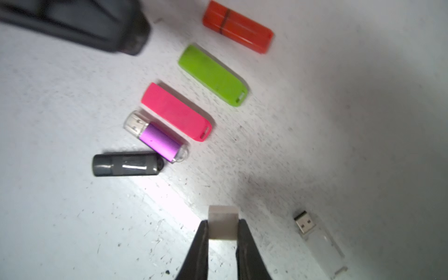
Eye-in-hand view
the purple USB drive at (173,151) aperture needed (mm) = 15
the pink USB drive at (167,106) physical width (mm) = 18
the pink USB drive at (167,106) maximum length (mm) = 58
the purple USB drive at (173,151) length (mm) = 54
range the small white usb drive at (325,251) to the purple USB drive at (173,151) (mm) = 149
